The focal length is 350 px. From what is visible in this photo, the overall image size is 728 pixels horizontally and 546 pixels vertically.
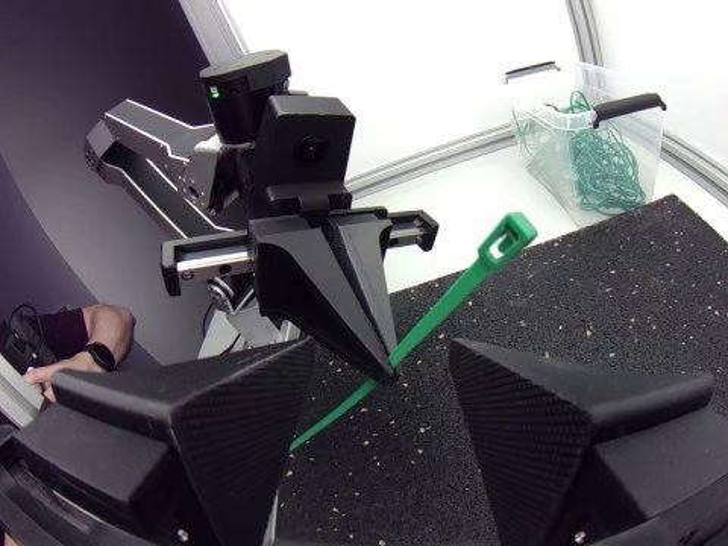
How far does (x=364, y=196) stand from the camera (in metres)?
0.750

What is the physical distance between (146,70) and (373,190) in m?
1.667

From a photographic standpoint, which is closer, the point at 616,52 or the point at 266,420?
the point at 266,420

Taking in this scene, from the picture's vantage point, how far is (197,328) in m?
1.490

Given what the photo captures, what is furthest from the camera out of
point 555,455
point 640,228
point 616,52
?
point 616,52

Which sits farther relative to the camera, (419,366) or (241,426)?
(419,366)

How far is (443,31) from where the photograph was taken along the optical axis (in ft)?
1.816

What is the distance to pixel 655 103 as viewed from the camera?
25.1 centimetres

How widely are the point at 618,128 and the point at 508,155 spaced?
333 mm

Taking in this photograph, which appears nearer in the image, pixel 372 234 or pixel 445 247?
pixel 372 234

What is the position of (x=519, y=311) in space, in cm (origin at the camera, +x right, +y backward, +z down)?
(16.9, -34.9, 4.4)

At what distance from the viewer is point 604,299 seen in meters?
0.304

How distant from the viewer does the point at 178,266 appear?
15.3 centimetres

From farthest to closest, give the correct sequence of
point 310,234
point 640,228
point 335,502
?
point 640,228, point 335,502, point 310,234

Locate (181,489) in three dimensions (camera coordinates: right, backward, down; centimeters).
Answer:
(-3.3, -4.6, 3.9)

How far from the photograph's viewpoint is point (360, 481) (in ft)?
0.928

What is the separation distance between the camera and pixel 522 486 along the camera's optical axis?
0.063 meters

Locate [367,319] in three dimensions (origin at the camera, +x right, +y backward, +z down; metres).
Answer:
(0.001, -0.143, 0.019)

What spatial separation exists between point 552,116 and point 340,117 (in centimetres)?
27.9

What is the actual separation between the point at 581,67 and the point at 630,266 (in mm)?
374

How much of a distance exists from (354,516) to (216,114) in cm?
33.7

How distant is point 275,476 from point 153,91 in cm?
204.6

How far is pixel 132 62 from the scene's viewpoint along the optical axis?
1.283 m
